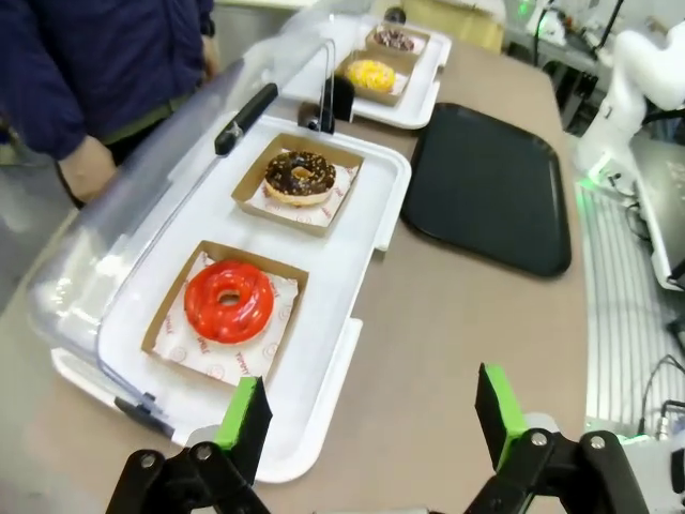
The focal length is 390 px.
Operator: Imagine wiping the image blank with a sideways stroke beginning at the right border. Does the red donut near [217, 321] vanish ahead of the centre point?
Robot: no
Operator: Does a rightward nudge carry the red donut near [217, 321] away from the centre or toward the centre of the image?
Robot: toward the centre
